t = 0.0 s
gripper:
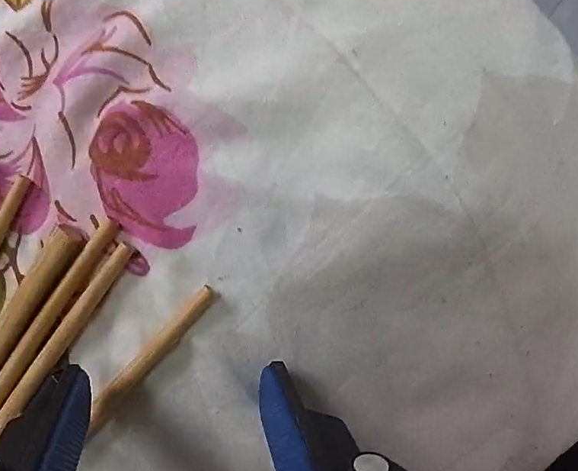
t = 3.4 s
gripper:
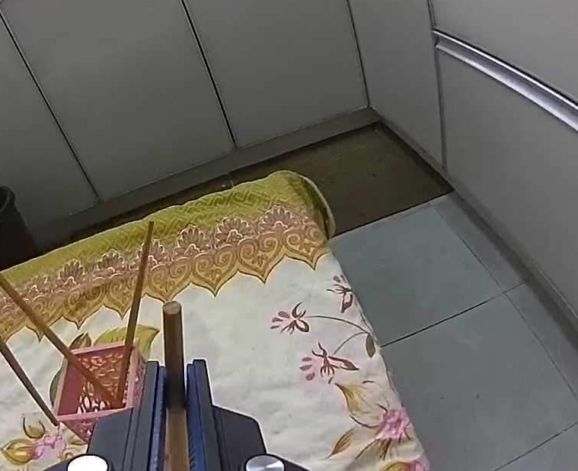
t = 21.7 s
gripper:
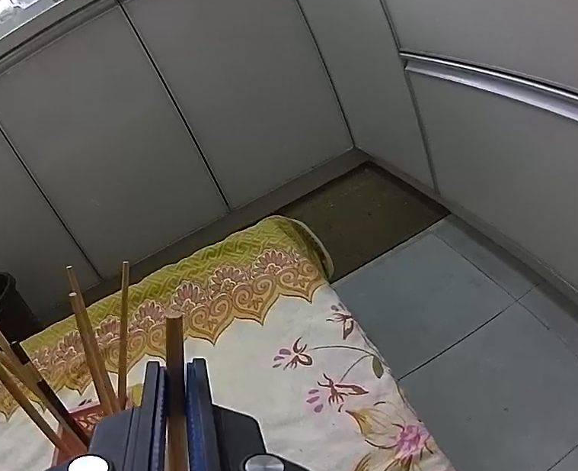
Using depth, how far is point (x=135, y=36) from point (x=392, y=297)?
Roughly 81.4 cm in a straight line.
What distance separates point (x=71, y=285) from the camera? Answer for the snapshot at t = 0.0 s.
Around 12.0 cm.
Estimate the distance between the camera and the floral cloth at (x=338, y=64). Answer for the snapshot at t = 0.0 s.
About 11.6 cm from the camera.
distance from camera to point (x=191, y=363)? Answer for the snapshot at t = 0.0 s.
It's about 12.3 cm away.
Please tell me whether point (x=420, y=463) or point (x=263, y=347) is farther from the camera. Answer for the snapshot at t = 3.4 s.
Point (x=263, y=347).
